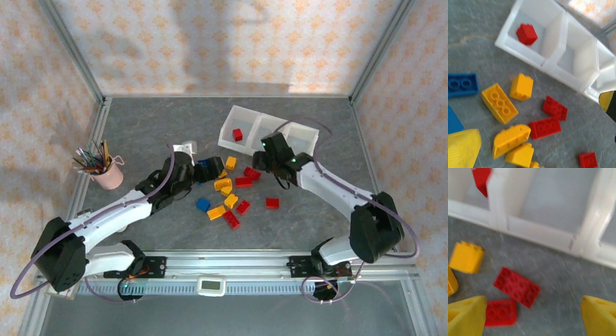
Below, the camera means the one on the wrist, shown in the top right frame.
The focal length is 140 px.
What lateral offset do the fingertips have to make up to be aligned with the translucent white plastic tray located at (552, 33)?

Right: 12 mm.

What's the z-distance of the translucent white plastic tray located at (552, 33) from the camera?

350 mm.

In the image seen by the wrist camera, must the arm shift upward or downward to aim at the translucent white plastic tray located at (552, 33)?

Up.

